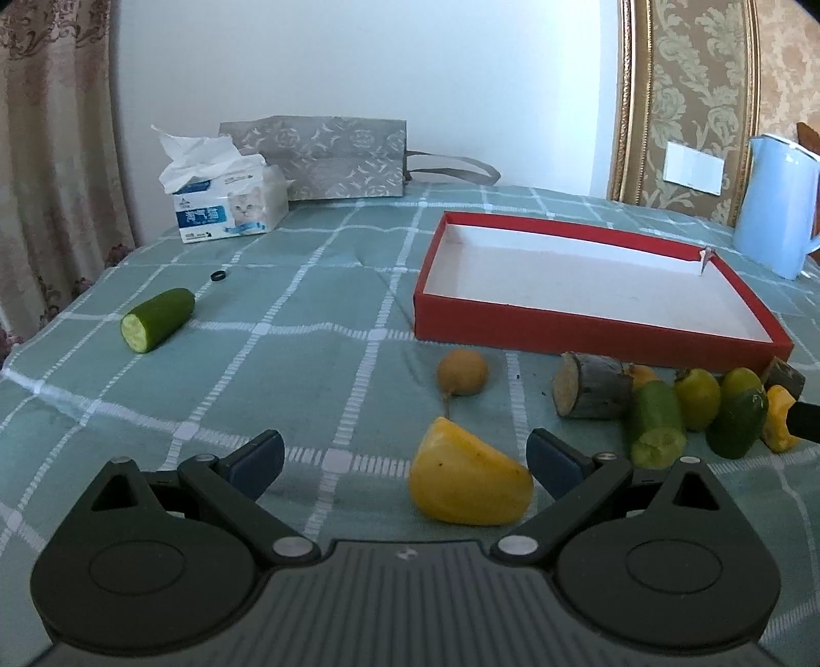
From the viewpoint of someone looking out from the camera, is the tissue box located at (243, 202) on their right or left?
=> Left.
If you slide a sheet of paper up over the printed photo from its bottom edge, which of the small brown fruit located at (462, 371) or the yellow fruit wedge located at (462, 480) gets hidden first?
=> The yellow fruit wedge.
